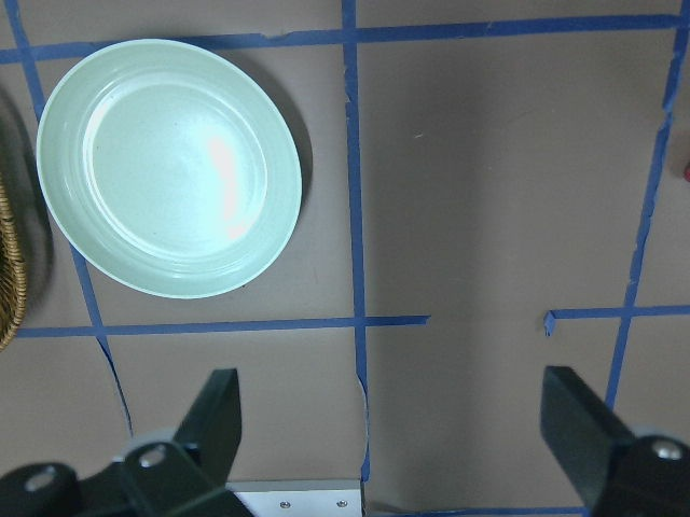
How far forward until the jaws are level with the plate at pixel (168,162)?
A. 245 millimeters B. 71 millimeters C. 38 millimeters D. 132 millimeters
A
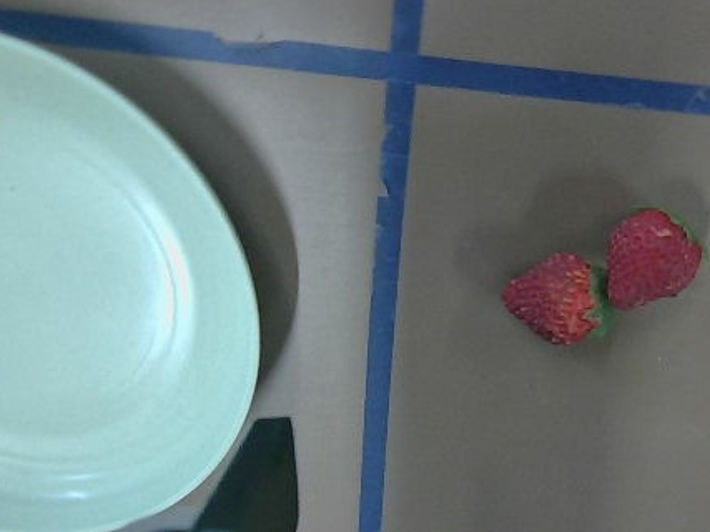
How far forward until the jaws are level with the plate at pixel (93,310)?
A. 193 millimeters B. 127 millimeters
B
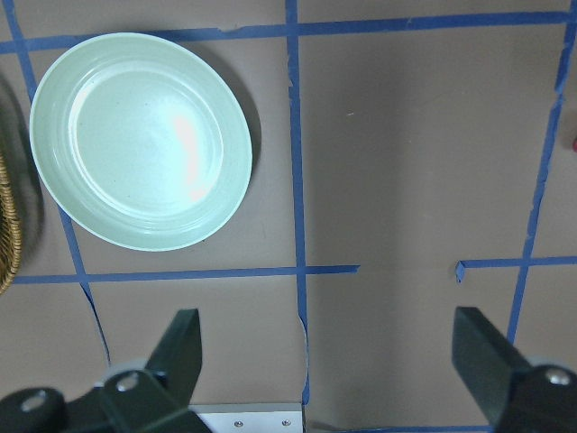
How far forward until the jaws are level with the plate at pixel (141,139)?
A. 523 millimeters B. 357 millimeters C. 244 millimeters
C
